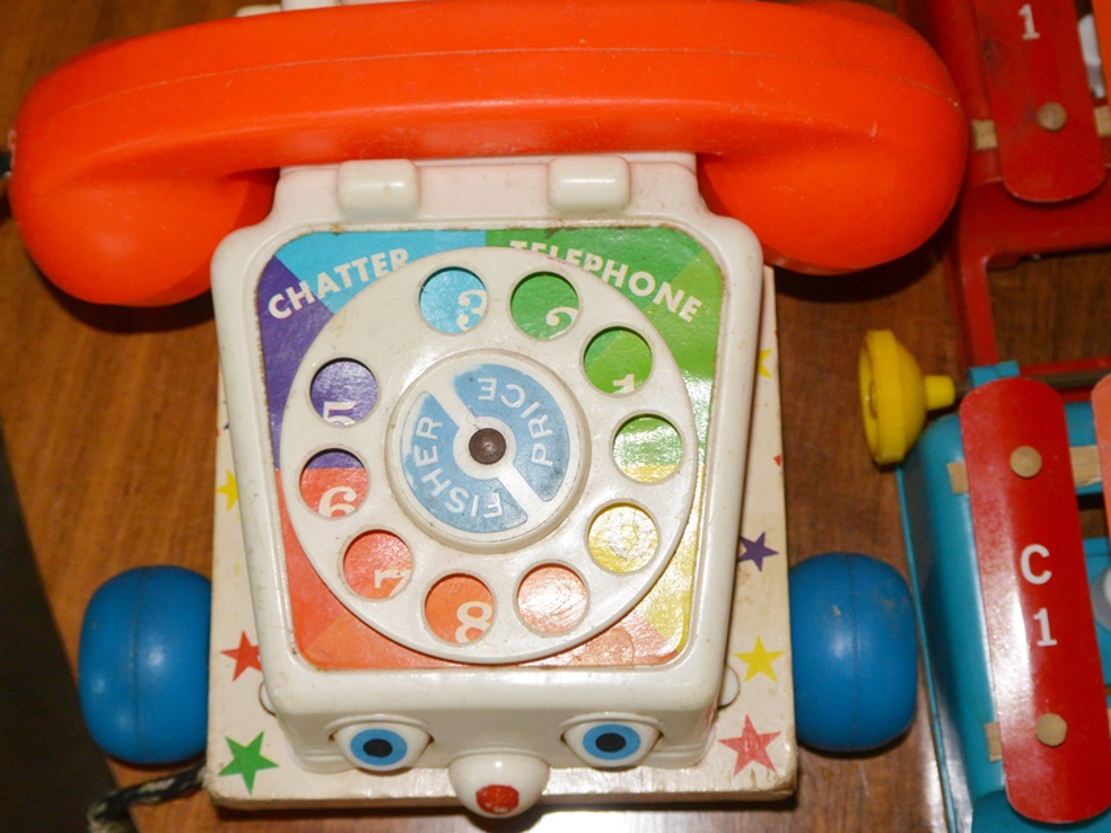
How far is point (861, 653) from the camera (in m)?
0.366
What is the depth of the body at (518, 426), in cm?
35.9
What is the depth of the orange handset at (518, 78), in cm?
35.9
